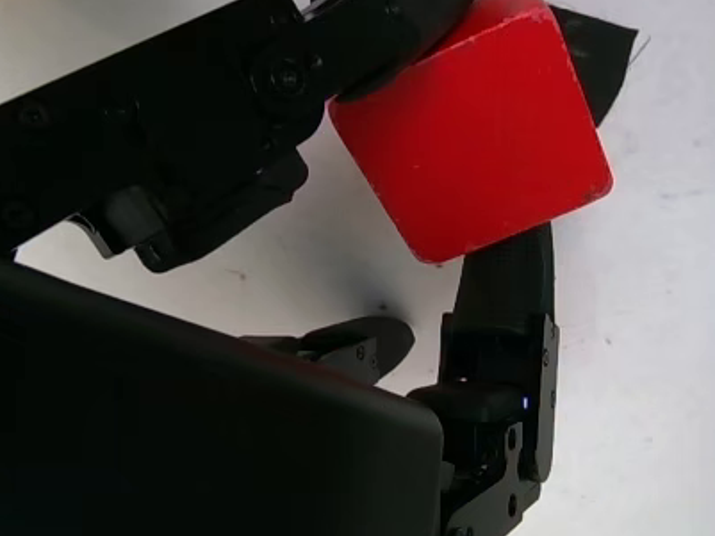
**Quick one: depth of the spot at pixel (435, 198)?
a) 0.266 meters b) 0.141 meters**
b) 0.141 meters

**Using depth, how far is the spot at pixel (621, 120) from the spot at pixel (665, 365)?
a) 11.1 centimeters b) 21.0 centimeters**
a) 11.1 centimeters

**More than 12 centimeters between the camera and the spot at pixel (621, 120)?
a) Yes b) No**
a) Yes

